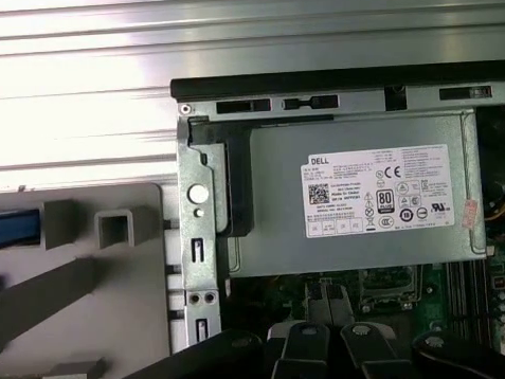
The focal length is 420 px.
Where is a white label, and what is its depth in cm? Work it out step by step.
Position in the image: (380, 190)
Edges: (304, 197), (450, 184)
Span in pixels = sqrt((450 - 304)^2 + (197 - 184)^2) = 147 px
Physical span ≈ 7.7 cm
Distance = focal length * physical span / span in pixels = 420 * 7.7 / 147 = 22.0 cm
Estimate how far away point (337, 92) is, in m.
0.209
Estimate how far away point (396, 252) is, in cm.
21.6
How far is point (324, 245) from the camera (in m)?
0.216
